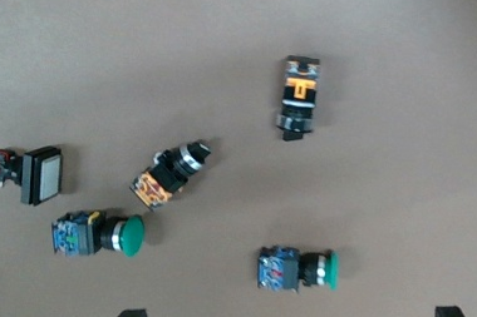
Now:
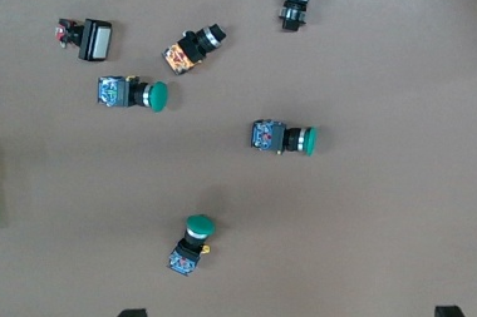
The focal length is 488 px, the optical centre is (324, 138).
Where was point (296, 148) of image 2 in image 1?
[316, 282]
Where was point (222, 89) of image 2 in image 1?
[213, 215]
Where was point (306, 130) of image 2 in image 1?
[326, 259]
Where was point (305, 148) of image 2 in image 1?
[327, 281]
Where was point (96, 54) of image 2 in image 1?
[43, 194]
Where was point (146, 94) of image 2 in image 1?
[116, 237]
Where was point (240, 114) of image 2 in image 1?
[239, 243]
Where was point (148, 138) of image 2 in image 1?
[127, 281]
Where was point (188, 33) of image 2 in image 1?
[161, 157]
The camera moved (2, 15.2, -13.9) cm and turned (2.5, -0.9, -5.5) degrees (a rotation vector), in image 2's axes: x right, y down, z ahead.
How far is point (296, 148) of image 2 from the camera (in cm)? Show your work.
Same point in image 1: (316, 282)
Lens distortion: small
Corrected for the turn = (316, 282) rotated by (-2.5, 0.9, 5.5) degrees = (309, 304)
Shift in y = 304 - 148 = 156 px
Pixels from centre = 304 - 138 = 166 px
Depth = (focal length * move down - pixels from centre * move ahead) / shift = (488 * 15.2 - 166 * (-13.9)) / 156 = (7417.6 - (-2307.4)) / 156 = 9725 / 156 = 62.3 cm
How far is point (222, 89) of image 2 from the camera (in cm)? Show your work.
Same point in image 1: (213, 215)
Lens distortion: small
Corrected for the turn = (213, 215) rotated by (-2.5, 0.9, 5.5) degrees = (212, 226)
Shift in y = 226 - 89 = 137 px
Pixels from centre = 226 - 138 = 88 px
Depth = (focal length * move down - pixels from centre * move ahead) / shift = (488 * 15.2 - 88 * (-13.9)) / 137 = (7417.6 - (-1223.2)) / 137 = 8640.8 / 137 = 63.1 cm
